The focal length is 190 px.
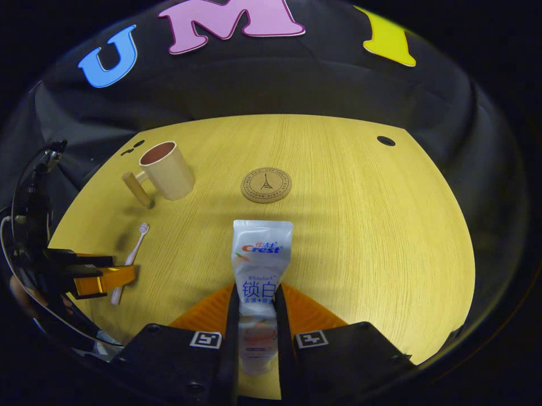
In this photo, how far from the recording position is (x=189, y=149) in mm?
459

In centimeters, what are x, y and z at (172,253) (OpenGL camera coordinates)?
(-15.7, -9.2, -25.2)

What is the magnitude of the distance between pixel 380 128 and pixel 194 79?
614mm

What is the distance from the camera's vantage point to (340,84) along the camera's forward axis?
384 mm

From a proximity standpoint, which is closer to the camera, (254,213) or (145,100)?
(254,213)

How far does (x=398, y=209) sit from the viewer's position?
10.80 inches

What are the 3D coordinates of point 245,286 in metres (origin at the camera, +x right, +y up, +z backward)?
(-0.018, -0.072, -0.123)

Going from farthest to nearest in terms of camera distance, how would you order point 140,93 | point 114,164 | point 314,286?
point 114,164
point 140,93
point 314,286

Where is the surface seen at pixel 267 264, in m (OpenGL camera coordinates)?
(-0.002, -0.054, -0.134)

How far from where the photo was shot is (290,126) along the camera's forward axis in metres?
0.492

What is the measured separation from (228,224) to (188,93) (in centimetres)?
52.0

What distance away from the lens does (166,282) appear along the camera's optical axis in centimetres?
21.8

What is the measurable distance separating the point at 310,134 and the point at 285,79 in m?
0.203

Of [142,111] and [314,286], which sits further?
[142,111]

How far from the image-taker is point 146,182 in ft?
1.227

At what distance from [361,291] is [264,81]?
23.19 inches

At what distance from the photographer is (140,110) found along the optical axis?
49.3 cm

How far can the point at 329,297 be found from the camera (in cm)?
19.7

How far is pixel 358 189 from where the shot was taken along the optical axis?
314 mm

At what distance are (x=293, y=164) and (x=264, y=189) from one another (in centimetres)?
9.8

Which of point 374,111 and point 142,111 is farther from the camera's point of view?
point 142,111

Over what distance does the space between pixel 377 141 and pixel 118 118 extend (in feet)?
3.146

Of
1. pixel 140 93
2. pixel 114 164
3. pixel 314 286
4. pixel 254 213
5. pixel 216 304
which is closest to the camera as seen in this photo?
pixel 216 304
